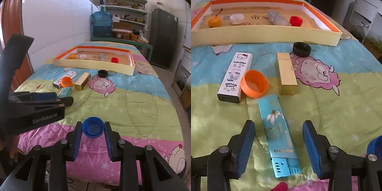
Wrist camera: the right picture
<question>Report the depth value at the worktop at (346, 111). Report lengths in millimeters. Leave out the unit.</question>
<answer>153</answer>
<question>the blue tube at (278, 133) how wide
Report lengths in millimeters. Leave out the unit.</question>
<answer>21</answer>
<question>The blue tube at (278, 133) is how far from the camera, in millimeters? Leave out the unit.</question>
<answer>115</answer>
